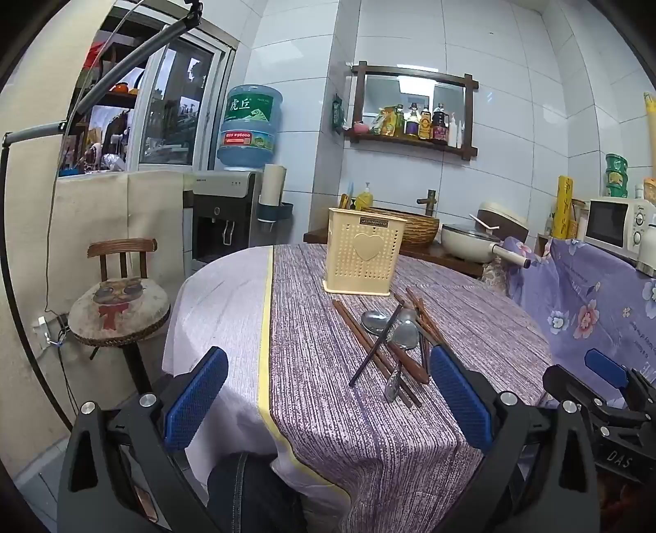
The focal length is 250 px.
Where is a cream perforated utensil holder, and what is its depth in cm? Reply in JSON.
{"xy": [363, 251], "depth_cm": 45.4}
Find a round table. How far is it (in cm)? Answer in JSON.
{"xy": [471, 320], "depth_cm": 41.8}
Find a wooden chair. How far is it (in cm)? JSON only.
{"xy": [119, 303], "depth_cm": 47.8}
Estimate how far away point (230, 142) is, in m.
0.89
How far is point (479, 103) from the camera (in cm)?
102.9
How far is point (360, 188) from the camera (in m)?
1.41
